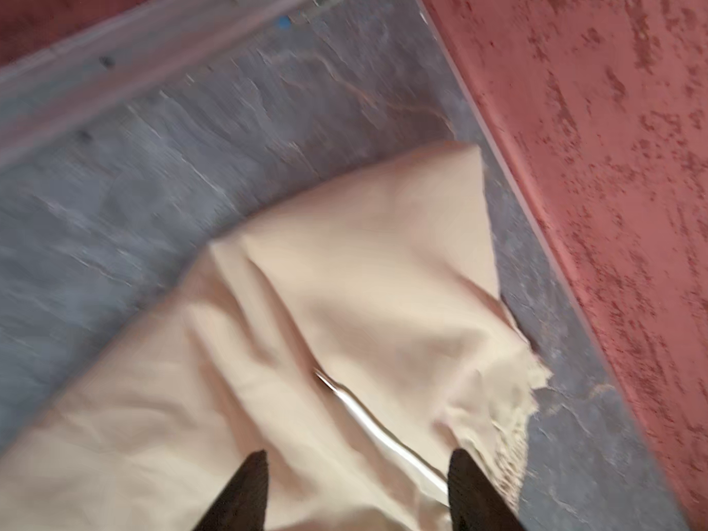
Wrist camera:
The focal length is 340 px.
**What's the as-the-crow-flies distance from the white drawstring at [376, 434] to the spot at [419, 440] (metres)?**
~0.029 metres

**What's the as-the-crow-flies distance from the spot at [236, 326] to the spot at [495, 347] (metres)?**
~0.176 metres

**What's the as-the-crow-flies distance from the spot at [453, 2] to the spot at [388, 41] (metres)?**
~0.074 metres

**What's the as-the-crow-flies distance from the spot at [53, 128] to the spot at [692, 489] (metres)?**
~0.733 metres

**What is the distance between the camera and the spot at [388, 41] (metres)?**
~0.269 metres

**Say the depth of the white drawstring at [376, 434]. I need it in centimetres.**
~20.8 centimetres

